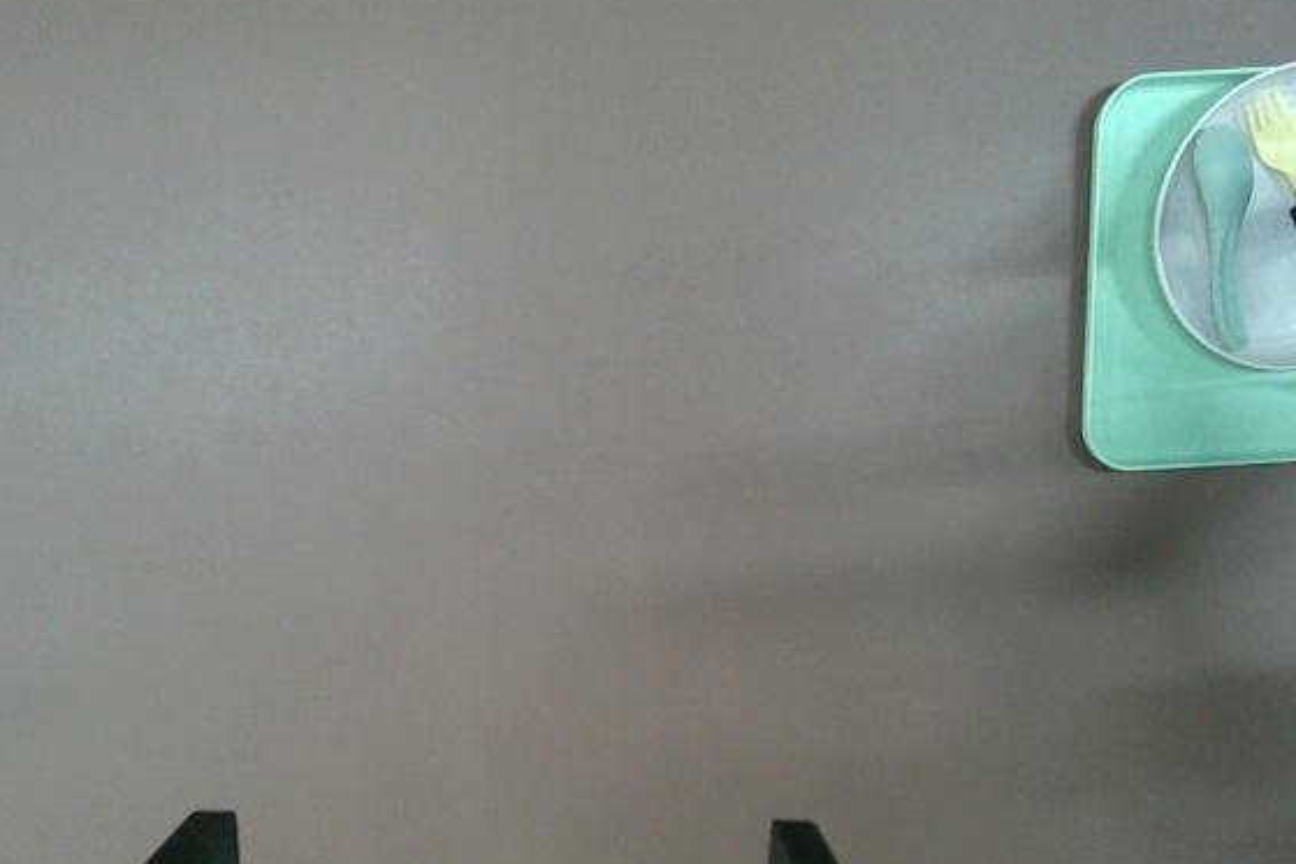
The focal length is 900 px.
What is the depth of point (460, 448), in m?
0.633
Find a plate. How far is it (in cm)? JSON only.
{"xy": [1181, 230], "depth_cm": 60.2}
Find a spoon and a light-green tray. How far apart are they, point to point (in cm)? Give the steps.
Spoon: pixel (1220, 151), depth: about 58.8 cm
Light-green tray: pixel (1165, 404), depth: about 63.4 cm
Difference across the image: about 16.0 cm
Depth difference = 63.4 - 58.8 = 4.6 cm
Distance = sqrt(difference across the image^2 + depth difference^2) = sqrt(16.0^2 + 4.6^2) = 16.6 cm
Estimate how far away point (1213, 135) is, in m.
0.588
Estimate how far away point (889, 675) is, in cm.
66.6
